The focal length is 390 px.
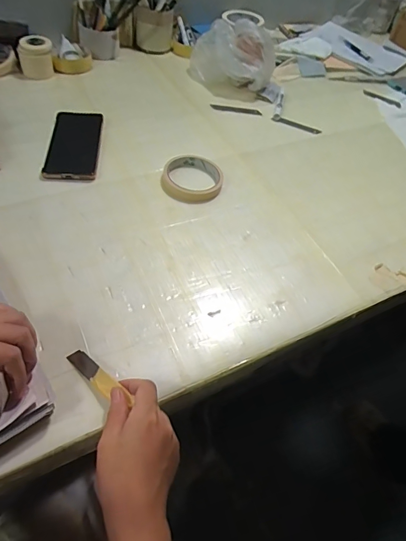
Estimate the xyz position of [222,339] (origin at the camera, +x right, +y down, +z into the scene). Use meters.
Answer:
(0.023, 0.080, 0.453)

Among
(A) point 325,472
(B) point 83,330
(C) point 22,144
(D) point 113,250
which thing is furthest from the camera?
(A) point 325,472

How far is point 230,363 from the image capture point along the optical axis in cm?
43.4

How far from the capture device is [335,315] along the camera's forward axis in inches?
19.15

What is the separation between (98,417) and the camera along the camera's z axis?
0.381 m

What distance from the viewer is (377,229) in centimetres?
60.7

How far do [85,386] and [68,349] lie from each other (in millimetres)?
47

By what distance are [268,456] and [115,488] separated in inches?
36.77

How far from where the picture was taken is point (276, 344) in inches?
17.88

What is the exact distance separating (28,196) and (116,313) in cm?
24.5

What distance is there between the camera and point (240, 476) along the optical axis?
3.608ft

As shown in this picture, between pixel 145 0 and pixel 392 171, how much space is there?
2.248 ft

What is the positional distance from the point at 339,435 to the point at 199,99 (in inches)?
38.75

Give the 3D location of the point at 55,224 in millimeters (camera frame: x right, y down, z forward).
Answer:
(-204, -64, 541)

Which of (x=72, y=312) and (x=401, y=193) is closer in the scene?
(x=72, y=312)

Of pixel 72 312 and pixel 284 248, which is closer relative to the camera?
pixel 72 312

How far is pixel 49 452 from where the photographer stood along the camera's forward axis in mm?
357

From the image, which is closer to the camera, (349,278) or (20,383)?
(20,383)

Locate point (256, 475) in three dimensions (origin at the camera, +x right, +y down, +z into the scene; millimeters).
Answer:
(151, 579, 1106)

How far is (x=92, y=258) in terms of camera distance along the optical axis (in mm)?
501

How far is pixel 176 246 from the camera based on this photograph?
0.524 metres

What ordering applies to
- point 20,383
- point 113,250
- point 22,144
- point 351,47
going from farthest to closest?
point 351,47 > point 22,144 > point 113,250 > point 20,383

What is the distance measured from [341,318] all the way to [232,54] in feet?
1.825
